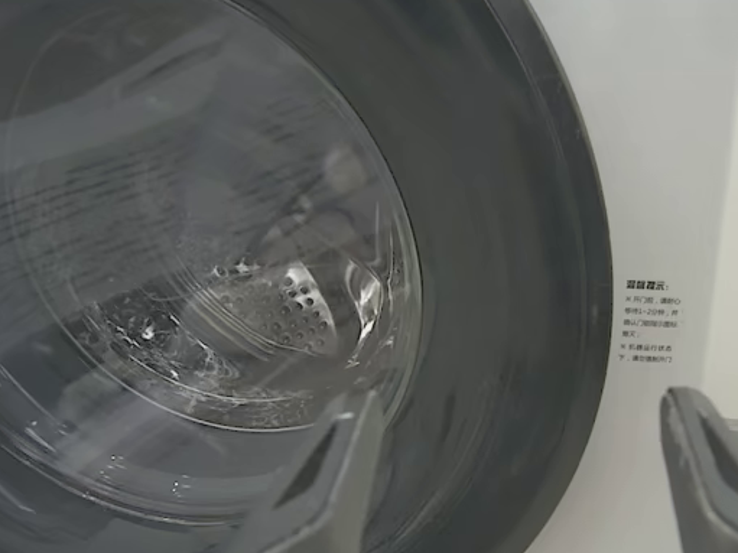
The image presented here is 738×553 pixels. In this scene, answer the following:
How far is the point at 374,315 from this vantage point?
0.416m

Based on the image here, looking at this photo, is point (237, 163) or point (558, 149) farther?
point (237, 163)

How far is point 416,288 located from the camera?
367 mm

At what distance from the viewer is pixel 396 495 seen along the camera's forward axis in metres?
0.377

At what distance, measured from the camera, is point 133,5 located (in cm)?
36.8

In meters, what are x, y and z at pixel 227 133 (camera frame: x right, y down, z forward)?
(-0.072, -0.074, 0.408)

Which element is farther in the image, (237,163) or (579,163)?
(237,163)

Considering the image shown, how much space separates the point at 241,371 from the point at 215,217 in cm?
9.4

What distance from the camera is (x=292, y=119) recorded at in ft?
1.284

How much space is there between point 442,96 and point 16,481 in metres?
0.337

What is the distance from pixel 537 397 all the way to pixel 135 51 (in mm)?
260

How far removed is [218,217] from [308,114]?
0.285ft

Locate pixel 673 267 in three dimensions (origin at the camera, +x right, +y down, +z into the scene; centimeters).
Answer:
(14.7, -0.5, 32.8)

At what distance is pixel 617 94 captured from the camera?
0.313m

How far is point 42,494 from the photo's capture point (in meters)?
0.455

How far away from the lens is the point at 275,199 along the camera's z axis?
42.0cm

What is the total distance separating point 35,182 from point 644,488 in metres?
0.377

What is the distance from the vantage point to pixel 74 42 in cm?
39.3

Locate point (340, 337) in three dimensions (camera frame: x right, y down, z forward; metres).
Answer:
(-0.016, 0.037, 0.437)

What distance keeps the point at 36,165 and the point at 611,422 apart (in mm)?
342
